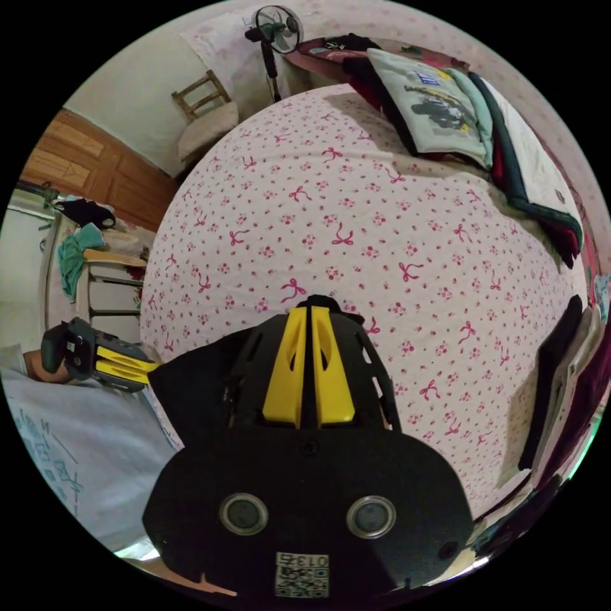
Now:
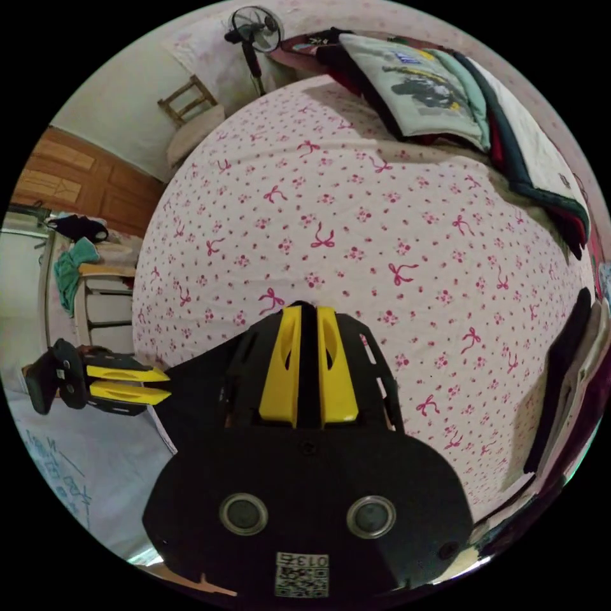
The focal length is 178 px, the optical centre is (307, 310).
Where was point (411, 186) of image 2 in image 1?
[420, 197]
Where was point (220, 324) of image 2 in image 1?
[241, 311]
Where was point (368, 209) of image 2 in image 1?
[383, 214]
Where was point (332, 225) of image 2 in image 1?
[351, 226]
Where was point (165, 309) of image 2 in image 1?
[180, 295]
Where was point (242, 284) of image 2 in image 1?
[265, 274]
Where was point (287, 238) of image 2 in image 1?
[311, 234]
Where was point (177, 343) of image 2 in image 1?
[191, 329]
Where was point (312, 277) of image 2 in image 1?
[332, 270]
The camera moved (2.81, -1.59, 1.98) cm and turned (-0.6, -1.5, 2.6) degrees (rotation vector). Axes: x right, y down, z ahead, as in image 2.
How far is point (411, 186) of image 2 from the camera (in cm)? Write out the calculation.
Same point in image 1: (420, 197)
Lens distortion: too large to triangulate
Depth ≈ 16.1 cm
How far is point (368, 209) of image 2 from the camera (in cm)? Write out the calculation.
Same point in image 1: (383, 214)
Lens distortion: too large to triangulate
Depth ≈ 17.3 cm
